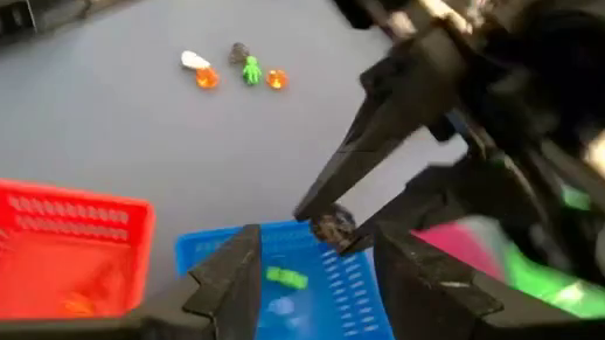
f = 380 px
depth of the point at 117,71
Answer in centimetres. Round it. Just the number.
37
Which of these is closer to the viewer: the point at 290,29 or the point at 18,49?
point at 18,49
Find the depth of the point at 202,29. Answer in centimetres. Round it. Just the number.
45
How far does the camera sit from the point at 387,337, in centimetres? Round it. Just the number.
29
what is distance of the point at 233,205 to the camera
Answer in centimetres. Round it. Just the number.
35
the depth at the point at 39,88, in centimetres? Round it. Just the number.
33
